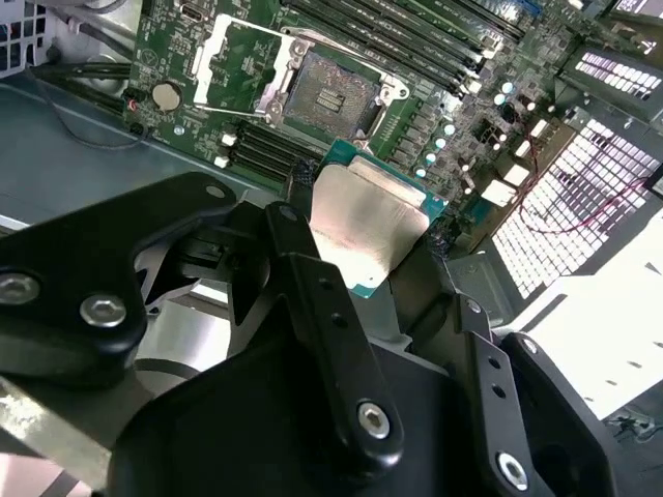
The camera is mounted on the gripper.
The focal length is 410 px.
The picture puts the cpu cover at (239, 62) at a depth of 0.297 metres.
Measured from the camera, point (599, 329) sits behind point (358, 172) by 0.332 metres.
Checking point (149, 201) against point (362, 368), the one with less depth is point (362, 368).
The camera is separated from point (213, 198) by 0.101 metres.
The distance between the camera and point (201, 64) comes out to 0.252 metres.
